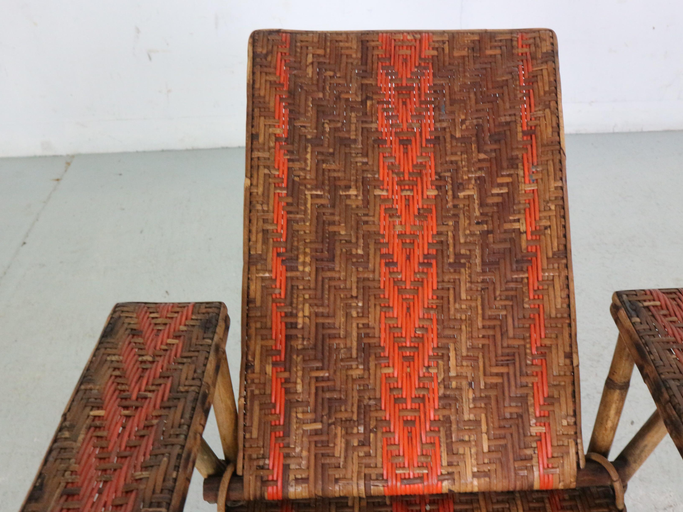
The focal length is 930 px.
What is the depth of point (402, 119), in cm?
130.7
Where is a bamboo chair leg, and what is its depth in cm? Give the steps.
Location: (612, 399)
Edges: (599, 454), (622, 336)
Size in the image = √((622 − 599)² + (454 − 336)²) = 120 px
Actual size ≈ 16.0 cm
Distance = focal length × actual size / size in the image = 930 × 16.0 / 120 = 124.0 cm
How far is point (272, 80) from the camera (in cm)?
129.5
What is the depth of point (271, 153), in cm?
128.2
